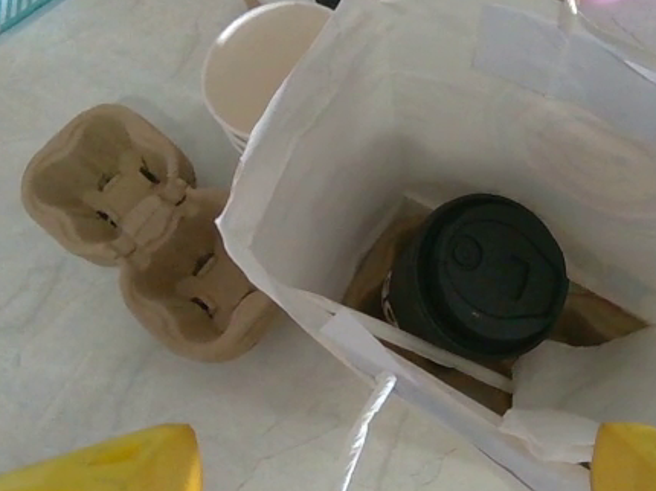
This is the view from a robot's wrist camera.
Which sits closer to the camera, the brown pulp cup carrier or the lidless white cup, in this frame? Answer: the lidless white cup
Check whether the width of the round black plastic lid is under 4 cm. Answer yes or no. Answer: no
From this vantage point, how far off is the round black plastic lid? (in cm) Answer: approx. 30.3 cm
